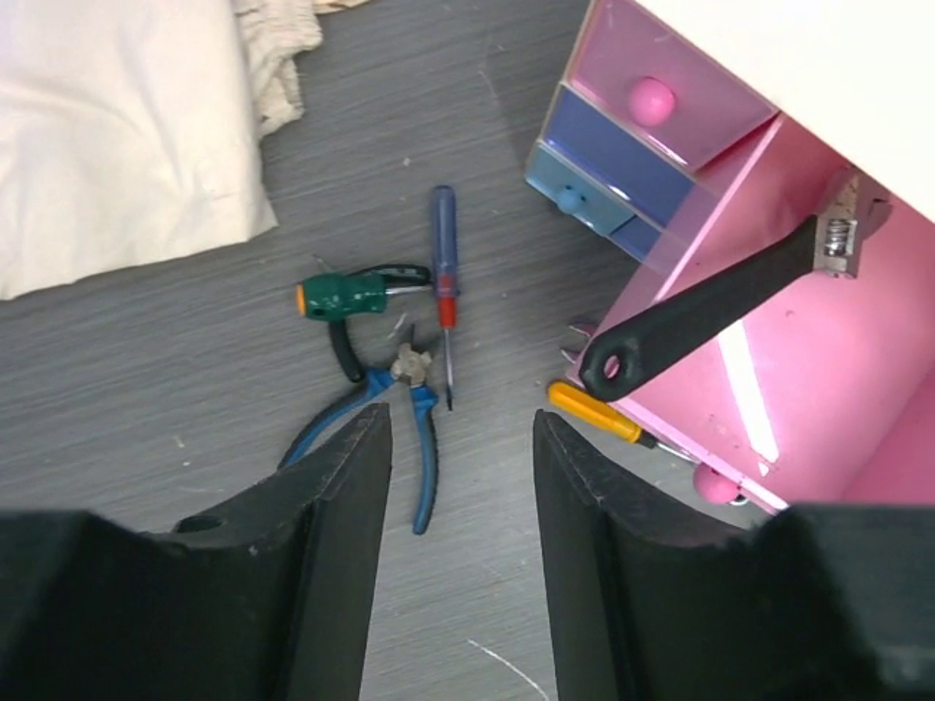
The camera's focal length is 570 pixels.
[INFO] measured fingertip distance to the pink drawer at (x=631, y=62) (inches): 6.5
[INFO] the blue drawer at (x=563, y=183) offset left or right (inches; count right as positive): 2.6
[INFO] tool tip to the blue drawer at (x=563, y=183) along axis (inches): 10.0
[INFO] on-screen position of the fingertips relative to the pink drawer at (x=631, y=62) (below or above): below
